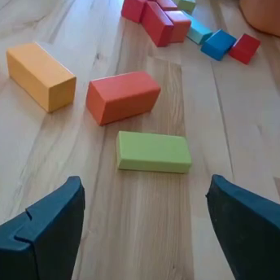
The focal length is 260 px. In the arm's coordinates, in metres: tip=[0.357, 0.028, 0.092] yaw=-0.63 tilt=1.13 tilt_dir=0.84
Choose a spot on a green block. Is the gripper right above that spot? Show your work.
Green block: at (153, 152)
Where the gripper would land: (111, 262)
Gap right in the image ≈ 0.028 m
Gap up in the image ≈ 0.081 m
Image right, in the arm's axes = (cos(yaw), sin(yaw)) = (cos(-0.63), sin(-0.63)) = (0.808, -0.589)
Image up, in the arm's axes = (-sin(yaw), cos(yaw)) = (0.589, 0.808)
Move = gap right · image right + gap up · image up = 0.028 · (0.808, -0.589) + 0.081 · (0.589, 0.808) = (0.070, 0.049) m
Target = tip + move = (0.357, 0.028) + (0.070, 0.049) = (0.427, 0.077) m
Length of the move = √(0.070² + 0.049²) = 0.085 m
Lined up (within 0.02 m)? 0.085 ≥ 0.02, so no
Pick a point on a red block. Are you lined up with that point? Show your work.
Red block: at (123, 97)
Where the gripper would land: (111, 262)
Gap right in the image ≈ 0.000 m
Gap up in the image ≈ 0.122 m
Image right, in the arm's axes = (cos(yaw), sin(yaw)) = (cos(-0.63), sin(-0.63)) = (0.808, -0.589)
Image up, in the arm's axes = (-sin(yaw), cos(yaw)) = (0.589, 0.808)
Move = gap right · image right + gap up · image up = 0.000 · (0.808, -0.589) + 0.122 · (0.589, 0.808) = (0.072, 0.099) m
Target = tip + move = (0.357, 0.028) + (0.072, 0.099) = (0.429, 0.127) m
Length of the move = √(0.072² + 0.099²) = 0.122 m
Lined up (within 0.02 m)? 0.122 ≥ 0.02, so no
